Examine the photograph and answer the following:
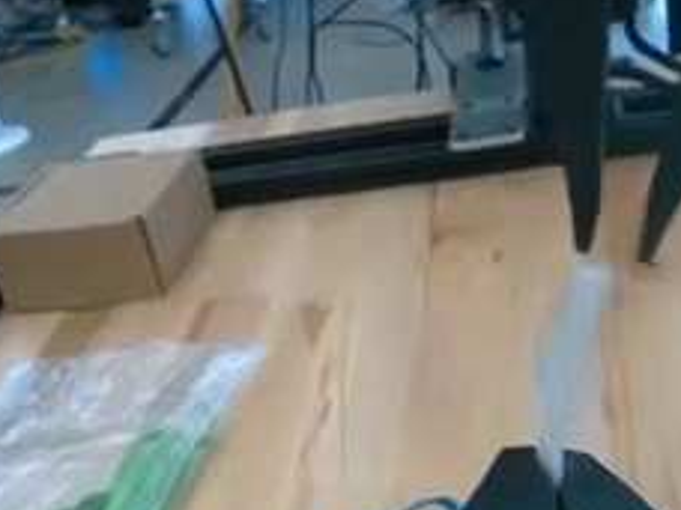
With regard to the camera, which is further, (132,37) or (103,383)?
(132,37)

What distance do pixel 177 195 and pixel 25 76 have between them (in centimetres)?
385.4

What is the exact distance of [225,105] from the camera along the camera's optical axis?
3345 mm

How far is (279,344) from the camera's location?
1.684 ft

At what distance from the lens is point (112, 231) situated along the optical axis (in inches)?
22.73

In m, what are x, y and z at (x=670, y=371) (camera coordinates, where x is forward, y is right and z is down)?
(0.415, 0.147, 0.052)

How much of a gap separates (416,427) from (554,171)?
0.261 meters

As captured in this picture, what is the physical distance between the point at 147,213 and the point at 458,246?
180mm

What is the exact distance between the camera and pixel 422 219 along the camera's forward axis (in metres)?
0.607

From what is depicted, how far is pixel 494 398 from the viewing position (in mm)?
428

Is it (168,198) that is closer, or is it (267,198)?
(168,198)

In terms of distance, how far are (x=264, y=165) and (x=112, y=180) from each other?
0.109 m

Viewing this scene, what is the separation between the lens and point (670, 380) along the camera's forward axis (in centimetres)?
40.9

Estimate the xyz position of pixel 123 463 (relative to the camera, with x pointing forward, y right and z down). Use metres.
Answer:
(0.447, -0.097, 0.095)

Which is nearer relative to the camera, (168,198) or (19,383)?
(19,383)

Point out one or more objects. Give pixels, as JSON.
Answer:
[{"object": "clear bag", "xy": [574, 368]}]

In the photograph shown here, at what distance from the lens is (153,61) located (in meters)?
4.076

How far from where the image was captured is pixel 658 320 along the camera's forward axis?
453 millimetres
